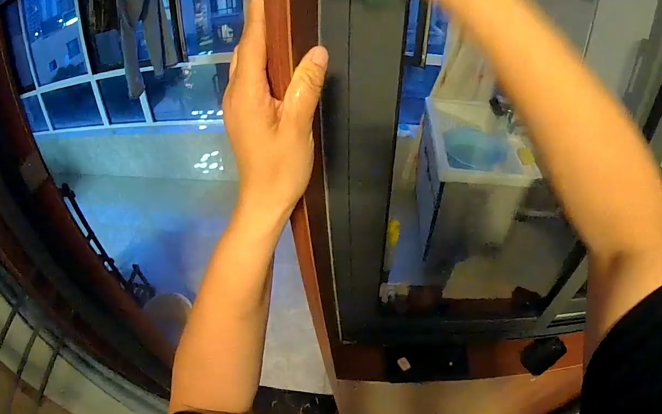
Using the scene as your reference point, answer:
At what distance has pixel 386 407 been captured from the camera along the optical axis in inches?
40.22

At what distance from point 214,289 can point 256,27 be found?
0.192m

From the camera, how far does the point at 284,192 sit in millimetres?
227

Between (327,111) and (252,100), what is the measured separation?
13.6cm

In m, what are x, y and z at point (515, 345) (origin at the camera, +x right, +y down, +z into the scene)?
(0.358, 0.286, 0.559)

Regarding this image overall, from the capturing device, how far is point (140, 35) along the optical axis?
4.875 ft

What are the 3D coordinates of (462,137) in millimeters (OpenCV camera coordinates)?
(664, -352, 1582)

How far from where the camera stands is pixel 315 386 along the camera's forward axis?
142.1 centimetres

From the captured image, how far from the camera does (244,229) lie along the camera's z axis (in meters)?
0.235

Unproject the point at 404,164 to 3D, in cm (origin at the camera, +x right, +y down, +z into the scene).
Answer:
(48.8, -28.5, 218.0)

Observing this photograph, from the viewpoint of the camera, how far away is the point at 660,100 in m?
0.242

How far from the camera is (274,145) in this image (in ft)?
0.669

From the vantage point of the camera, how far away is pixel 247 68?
19.2cm

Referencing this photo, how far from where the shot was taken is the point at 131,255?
5.760 ft
